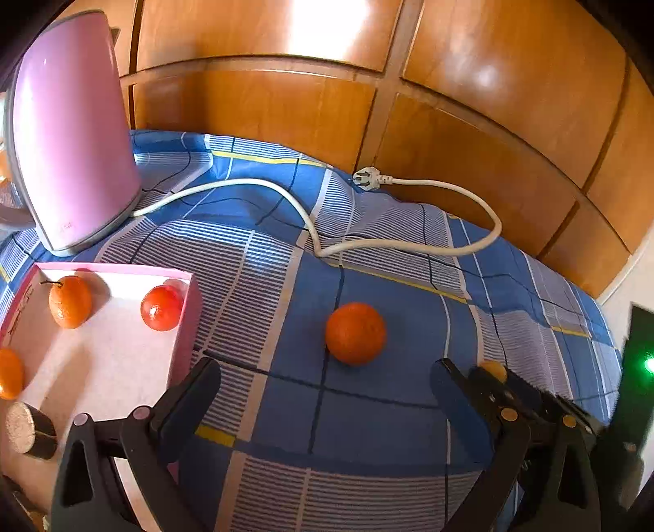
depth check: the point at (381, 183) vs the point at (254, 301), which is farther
point at (381, 183)
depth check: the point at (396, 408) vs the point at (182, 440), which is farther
point at (396, 408)
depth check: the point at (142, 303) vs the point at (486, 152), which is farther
point at (486, 152)
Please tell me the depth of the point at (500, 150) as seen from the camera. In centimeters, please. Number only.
24.9
